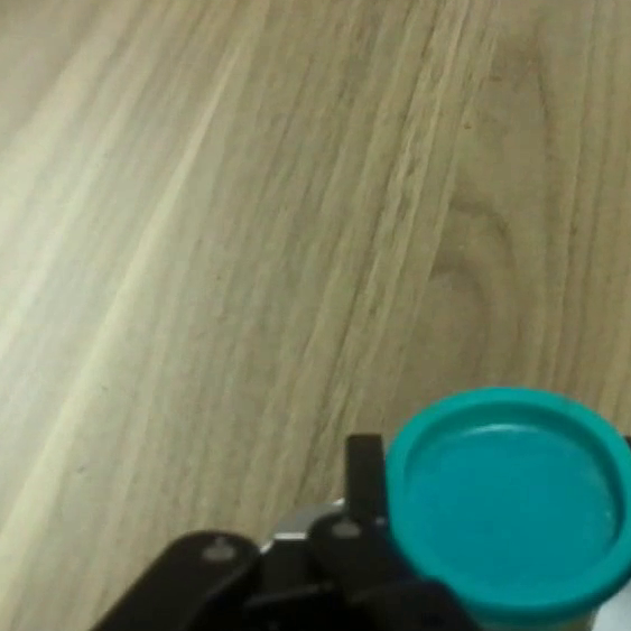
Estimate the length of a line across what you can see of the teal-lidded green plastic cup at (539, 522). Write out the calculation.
Physical size ≈ 4.7 cm
Endpoints: (422, 411), (614, 593)
Size in the image = √((614 - 422)² + (593 - 411)²) = 265 px
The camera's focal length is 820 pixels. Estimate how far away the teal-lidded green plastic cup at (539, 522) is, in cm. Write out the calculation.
Depth = focal length · physical size / size in the image = 820 · 4.7 / 265 = 14.5 cm
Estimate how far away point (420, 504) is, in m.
0.152
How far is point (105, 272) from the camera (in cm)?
22.1
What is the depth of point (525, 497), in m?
0.152
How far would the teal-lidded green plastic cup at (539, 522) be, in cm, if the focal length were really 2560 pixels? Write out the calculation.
Depth = focal length · physical size / size in the image = 2560 · 4.7 / 265 = 45.4 cm
